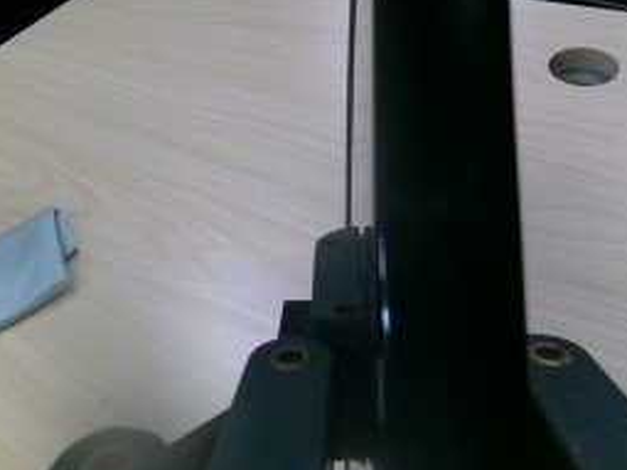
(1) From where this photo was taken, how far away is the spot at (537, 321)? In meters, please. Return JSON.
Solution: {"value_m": 0.266}
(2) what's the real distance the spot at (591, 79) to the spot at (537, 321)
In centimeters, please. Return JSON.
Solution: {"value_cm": 22.3}
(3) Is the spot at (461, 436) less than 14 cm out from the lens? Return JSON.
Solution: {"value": true}
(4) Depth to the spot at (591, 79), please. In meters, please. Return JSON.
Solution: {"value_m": 0.390}
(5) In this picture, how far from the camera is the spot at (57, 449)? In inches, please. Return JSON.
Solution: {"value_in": 10.6}
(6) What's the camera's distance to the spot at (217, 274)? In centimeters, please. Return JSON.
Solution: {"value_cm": 32.3}
